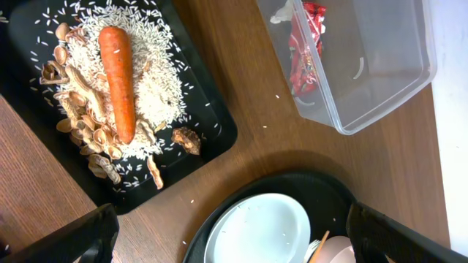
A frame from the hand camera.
Q1. Turning the image 90 degrees counterclockwise, in which half would the carrot land, top or bottom?
A1. Bottom.

Q2. To crop the carrot out of the photo while keeping the red snack wrapper, which edge should you trim from: bottom or top?
A2. Top.

Q3. If the image were displayed upside down on a monitor, which of the brown chunk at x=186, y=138 or the red snack wrapper would a viewer see further up the screen?
A3. The brown chunk.

Q4. If this photo were rotated 180 degrees, would the carrot end up left of centre?
A4. No.

Q5. Taking error as where the robot ended minus where it should be, in image x increasing rightward: if it should be at the brown chunk but ended at the red snack wrapper, is the error negative or positive?
A5. Positive.

Q6. Suppose the image is rotated so its right edge becomes the top edge. Would the brown chunk be above or below the red snack wrapper?
A6. Below.

